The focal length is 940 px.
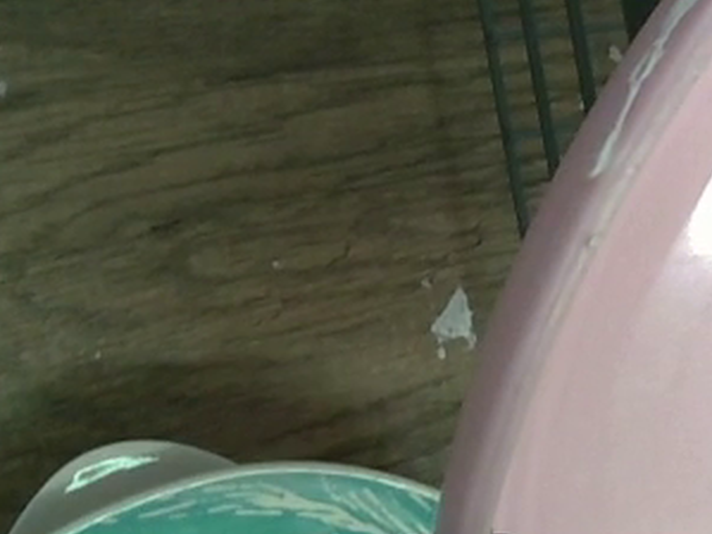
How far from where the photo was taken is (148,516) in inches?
8.77

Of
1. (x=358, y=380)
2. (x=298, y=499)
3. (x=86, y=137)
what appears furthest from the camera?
(x=358, y=380)

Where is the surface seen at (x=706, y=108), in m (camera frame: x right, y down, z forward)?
(0.034, -0.016, 0.089)

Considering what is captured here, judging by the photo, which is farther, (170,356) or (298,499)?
(170,356)

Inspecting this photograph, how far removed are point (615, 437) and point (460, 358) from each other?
191 mm

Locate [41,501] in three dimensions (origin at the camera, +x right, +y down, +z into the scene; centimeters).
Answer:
(-7.3, 5.5, 22.4)

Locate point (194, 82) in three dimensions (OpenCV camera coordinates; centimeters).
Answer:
(-4.5, -5.2, 26.8)

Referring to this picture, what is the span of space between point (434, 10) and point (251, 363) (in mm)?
124

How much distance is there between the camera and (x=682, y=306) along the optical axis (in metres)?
0.10

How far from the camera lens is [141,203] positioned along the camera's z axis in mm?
262

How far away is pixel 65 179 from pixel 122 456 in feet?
0.25

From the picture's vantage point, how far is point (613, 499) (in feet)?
0.34

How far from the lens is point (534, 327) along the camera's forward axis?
75 mm

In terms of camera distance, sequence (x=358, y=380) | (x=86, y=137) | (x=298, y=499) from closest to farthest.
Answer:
(x=298, y=499) < (x=86, y=137) < (x=358, y=380)

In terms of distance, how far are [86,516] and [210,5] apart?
5.63 inches

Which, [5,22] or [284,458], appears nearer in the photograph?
[5,22]

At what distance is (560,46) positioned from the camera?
0.31 m

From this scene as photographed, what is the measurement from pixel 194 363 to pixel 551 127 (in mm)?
134

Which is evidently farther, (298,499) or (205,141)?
(205,141)

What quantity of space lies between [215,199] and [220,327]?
3.6cm

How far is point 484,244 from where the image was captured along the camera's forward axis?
0.976 ft

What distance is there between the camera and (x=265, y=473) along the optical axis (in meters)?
0.23

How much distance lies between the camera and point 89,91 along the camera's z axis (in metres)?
0.26
